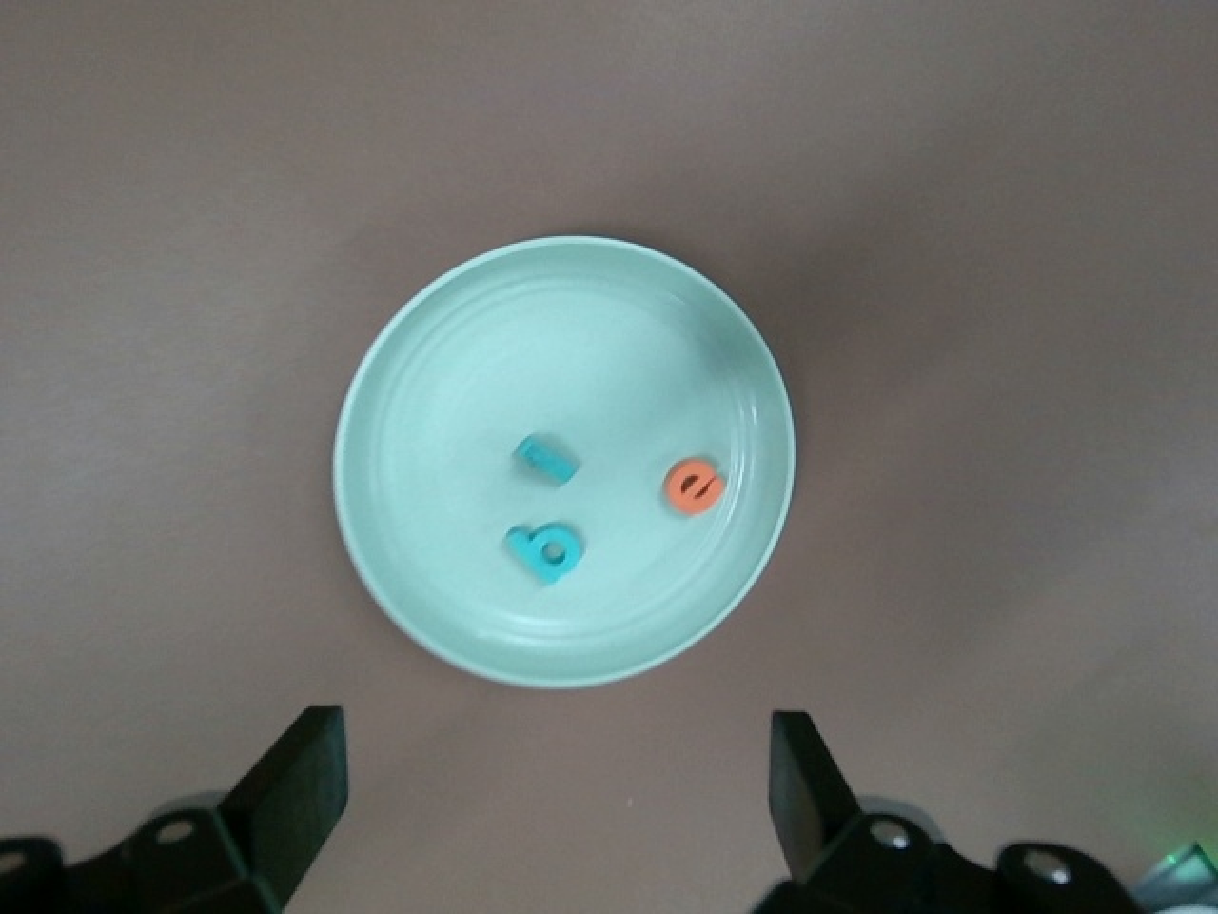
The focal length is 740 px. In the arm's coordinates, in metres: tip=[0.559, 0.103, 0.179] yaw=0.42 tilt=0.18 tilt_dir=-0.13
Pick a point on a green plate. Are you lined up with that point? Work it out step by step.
Green plate: pixel (410, 362)
Going straight down, the gripper lands at: (524, 511)
Error right in the picture ≈ -0.045 m
Error up in the picture ≈ 0.069 m
Picture right, in the arm's axes = (cos(yaw), sin(yaw)) = (cos(0.42), sin(0.42)) = (0.913, 0.408)
Picture up, in the arm's axes = (-sin(yaw), cos(yaw)) = (-0.408, 0.913)
Move = error right × picture right + error up × picture up = -0.045 × (0.913, 0.408) + 0.069 × (-0.408, 0.913) = (-0.069, 0.045) m
Goal = tip + move = (0.559, 0.103) + (-0.069, 0.045) = (0.490, 0.148) m
Length of the move = √((-0.069)² + 0.045²) = 0.082 m
Lined up (within 0.02 m)? 0.082 ≥ 0.02, so no
